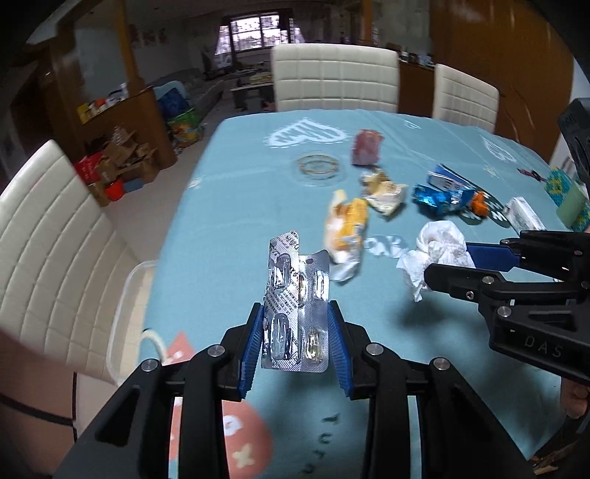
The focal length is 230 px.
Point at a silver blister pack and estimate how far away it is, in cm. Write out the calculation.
Location: (295, 306)
Edge pixels: (263, 299), (328, 303)
Size in pixels = sqrt((328 - 263)**2 + (303 - 299)**2) = 65 px
Actual size ~ 3.6 cm
Distance from the camera = focal length * actual size / size in pixels = 230 * 3.6 / 65 = 12.7 cm
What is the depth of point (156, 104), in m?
1.475
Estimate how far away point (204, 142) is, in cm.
220.3
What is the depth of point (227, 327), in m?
0.187
